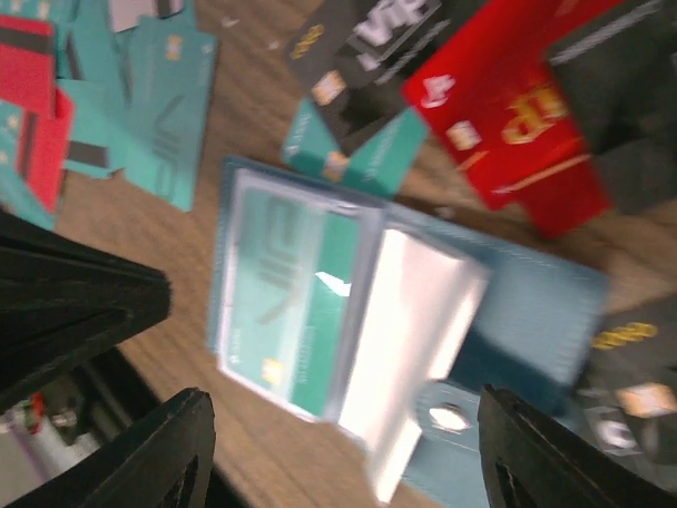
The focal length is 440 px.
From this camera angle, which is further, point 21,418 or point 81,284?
point 21,418

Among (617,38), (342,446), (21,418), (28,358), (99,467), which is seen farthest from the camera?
(21,418)

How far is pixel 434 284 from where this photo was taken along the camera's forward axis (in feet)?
0.468

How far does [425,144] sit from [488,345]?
0.072 metres

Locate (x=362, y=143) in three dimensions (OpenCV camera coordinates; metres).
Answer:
(0.009, -0.042, 0.164)

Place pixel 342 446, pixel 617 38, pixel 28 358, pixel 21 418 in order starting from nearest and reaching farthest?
pixel 617 38, pixel 28 358, pixel 342 446, pixel 21 418

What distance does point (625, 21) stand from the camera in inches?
4.55

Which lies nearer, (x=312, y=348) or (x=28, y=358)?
(x=28, y=358)

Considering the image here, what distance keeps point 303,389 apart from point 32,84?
265 mm

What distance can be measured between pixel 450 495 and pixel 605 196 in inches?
4.60

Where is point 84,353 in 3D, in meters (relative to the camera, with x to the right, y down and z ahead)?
(-0.085, 0.033, 0.143)

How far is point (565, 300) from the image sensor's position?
126 millimetres

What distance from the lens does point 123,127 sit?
0.785 feet

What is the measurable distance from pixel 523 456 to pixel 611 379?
79mm

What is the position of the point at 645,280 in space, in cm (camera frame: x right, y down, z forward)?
(9.0, 0.8, 12.5)

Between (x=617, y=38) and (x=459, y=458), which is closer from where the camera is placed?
(x=617, y=38)

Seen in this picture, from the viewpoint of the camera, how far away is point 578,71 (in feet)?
0.403

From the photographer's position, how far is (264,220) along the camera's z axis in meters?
0.174

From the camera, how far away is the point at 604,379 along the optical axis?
0.135 metres

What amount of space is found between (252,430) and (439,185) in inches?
6.44

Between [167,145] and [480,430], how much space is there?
197 millimetres

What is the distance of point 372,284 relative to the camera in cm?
16.3

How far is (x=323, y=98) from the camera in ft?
0.557
